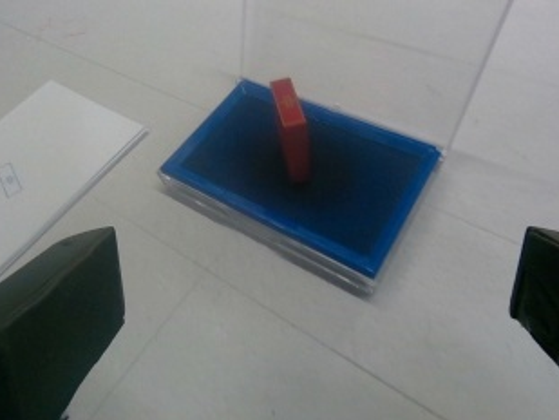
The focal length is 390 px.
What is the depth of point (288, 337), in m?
0.179
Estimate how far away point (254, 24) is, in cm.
30.9
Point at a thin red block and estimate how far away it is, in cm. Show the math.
Position in the image: (292, 122)
Edges: (284, 78), (302, 182)
Size in pixels = √((302 - 284)² + (182 - 78)²) = 106 px
Physical size ≈ 5.1 cm
Depth = focal length × physical size / size in pixels = 390 × 5.1 / 106 = 18.8 cm
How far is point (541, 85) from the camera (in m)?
0.240
